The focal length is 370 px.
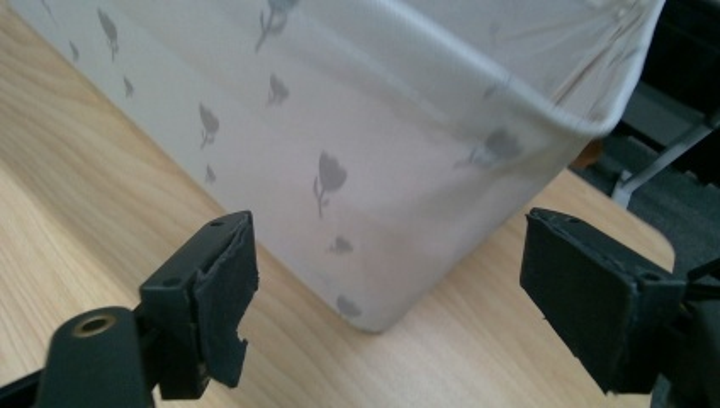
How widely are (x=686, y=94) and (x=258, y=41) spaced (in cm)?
174.1

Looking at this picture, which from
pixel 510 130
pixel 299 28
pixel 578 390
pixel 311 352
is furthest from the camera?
pixel 578 390

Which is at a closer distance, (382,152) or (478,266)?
(382,152)

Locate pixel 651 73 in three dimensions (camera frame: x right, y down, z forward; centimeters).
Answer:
(109.7, -48.8, 137.7)

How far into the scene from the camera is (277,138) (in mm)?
185

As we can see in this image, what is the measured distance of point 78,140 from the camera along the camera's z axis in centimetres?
28.6

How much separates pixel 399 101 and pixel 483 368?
0.694ft

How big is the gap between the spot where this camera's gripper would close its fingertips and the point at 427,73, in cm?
5.1

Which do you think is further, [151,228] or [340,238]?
[151,228]

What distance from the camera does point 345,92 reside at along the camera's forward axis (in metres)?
0.143

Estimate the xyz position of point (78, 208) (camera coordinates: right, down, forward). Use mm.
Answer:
(-194, 3, 254)

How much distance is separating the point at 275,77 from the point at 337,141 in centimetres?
3.9

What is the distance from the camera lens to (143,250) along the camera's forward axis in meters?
0.248

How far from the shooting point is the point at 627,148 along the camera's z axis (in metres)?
1.831

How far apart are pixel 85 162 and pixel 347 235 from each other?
22.1 cm

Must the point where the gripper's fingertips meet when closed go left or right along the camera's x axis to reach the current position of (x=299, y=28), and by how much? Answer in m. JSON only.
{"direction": "left", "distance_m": 0.031}

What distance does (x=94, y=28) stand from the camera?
0.251 m

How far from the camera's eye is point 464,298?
287 millimetres

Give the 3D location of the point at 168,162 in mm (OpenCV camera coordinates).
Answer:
(-153, -33, 295)

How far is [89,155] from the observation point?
280 mm

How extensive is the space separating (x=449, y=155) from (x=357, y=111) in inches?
1.56

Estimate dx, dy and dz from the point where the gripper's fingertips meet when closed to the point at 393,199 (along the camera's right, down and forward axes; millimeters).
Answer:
(6, -8, 47)

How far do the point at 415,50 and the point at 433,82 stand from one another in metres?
0.012

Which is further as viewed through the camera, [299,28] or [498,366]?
[498,366]

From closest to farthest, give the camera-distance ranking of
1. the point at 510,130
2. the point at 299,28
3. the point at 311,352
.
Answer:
1. the point at 510,130
2. the point at 299,28
3. the point at 311,352

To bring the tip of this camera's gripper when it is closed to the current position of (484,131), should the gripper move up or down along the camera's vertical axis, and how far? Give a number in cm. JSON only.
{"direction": "up", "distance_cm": 3.0}

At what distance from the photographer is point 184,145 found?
0.852ft
